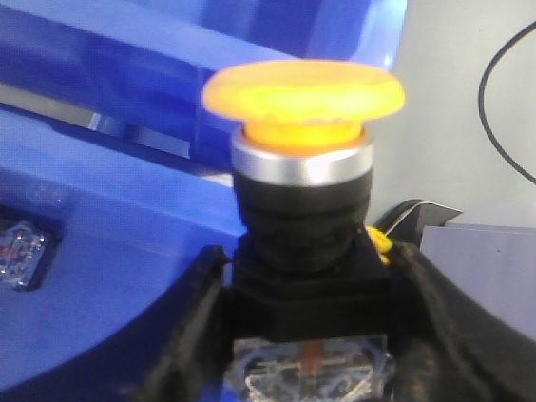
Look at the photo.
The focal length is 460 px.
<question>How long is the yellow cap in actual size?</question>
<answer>3.7 cm</answer>
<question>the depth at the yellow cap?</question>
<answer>8.0 cm</answer>
